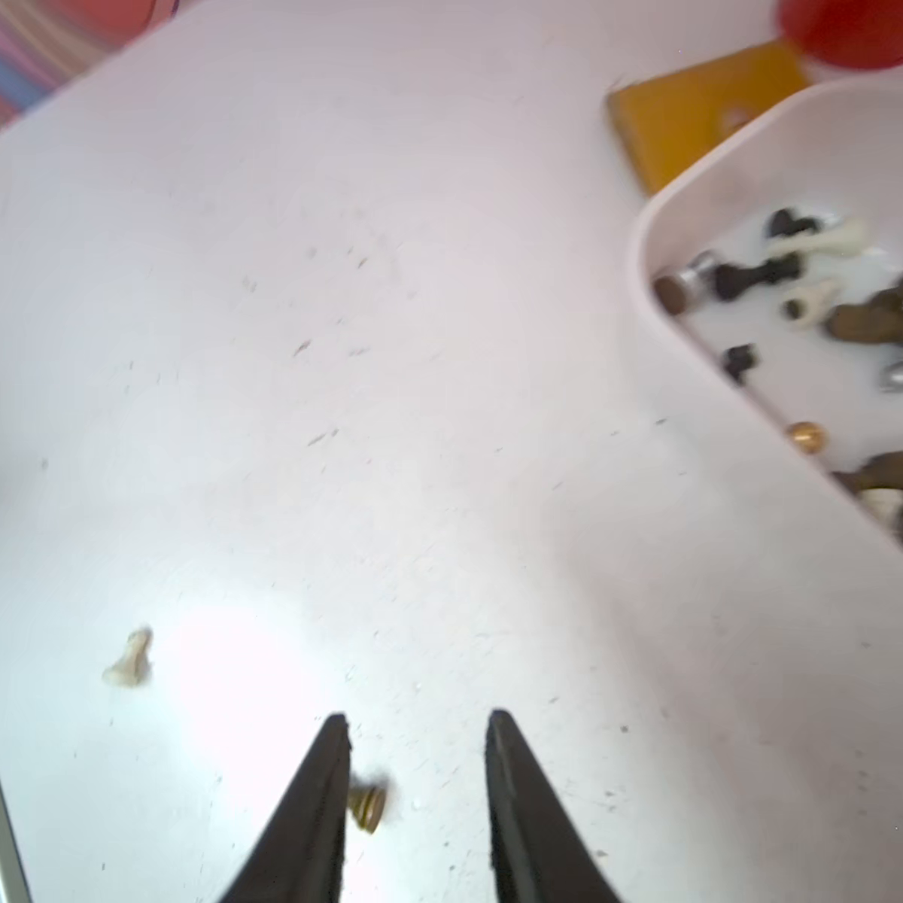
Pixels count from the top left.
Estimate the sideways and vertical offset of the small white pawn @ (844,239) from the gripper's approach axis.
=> Right: 0.222 m and up: 0.062 m
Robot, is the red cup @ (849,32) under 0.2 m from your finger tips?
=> No
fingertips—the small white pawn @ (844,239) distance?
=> ~0.321 m
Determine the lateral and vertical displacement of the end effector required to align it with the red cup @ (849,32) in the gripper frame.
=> Right: 0.255 m and up: 0.162 m
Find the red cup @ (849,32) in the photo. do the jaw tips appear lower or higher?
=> Lower
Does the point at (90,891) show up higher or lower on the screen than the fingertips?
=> Lower
